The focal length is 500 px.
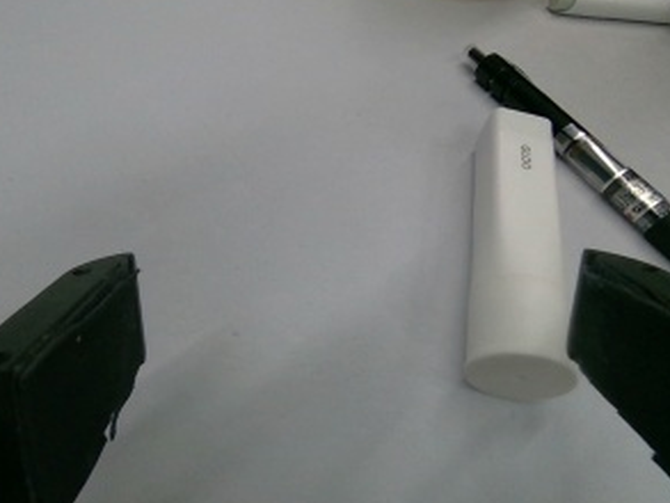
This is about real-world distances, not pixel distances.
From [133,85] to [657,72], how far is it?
22.2cm

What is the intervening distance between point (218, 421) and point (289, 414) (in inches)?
0.65

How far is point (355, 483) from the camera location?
11.2 cm

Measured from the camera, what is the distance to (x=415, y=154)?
0.569ft

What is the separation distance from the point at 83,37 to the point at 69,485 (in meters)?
0.174

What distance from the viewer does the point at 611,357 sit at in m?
0.087

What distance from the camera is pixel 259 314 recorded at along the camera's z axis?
0.428 ft

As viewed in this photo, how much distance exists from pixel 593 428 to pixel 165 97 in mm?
164

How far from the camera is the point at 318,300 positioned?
136mm

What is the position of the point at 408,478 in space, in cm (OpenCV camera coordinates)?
(1.6, 5.2, 11.4)

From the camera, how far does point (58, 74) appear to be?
0.548 ft

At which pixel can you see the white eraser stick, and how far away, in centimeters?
(513, 254), 12.8 centimeters

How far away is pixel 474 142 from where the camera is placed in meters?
0.181

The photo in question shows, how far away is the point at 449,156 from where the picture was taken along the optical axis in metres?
0.175

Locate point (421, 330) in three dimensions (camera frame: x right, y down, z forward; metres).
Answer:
(0.023, 0.021, 0.136)

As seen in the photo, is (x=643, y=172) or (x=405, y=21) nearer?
(x=643, y=172)

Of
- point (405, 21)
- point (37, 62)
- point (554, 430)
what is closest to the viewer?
point (554, 430)

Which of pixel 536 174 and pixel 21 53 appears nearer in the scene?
pixel 536 174
